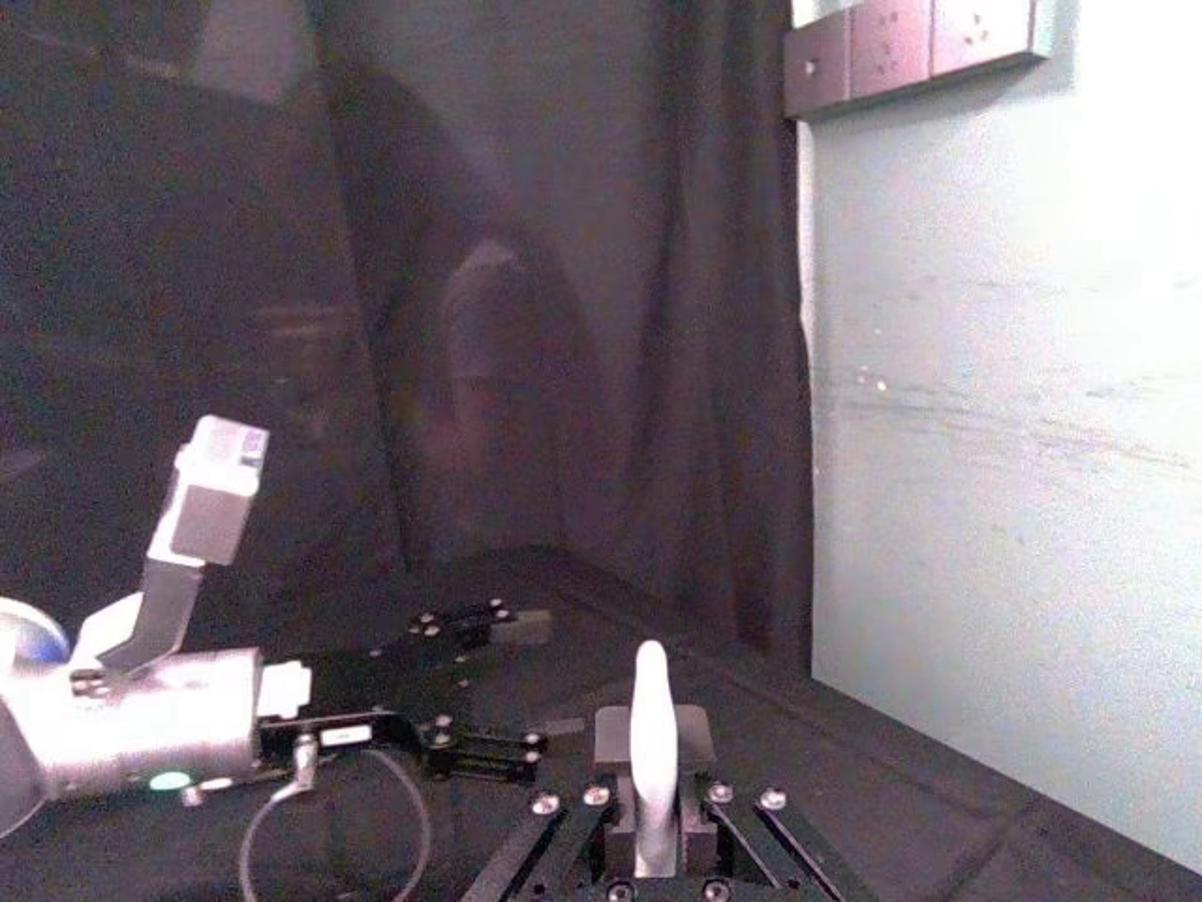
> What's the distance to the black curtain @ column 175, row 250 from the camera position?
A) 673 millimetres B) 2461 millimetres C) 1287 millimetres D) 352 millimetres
A
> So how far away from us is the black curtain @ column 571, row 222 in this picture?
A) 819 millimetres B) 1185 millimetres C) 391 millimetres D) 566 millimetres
A
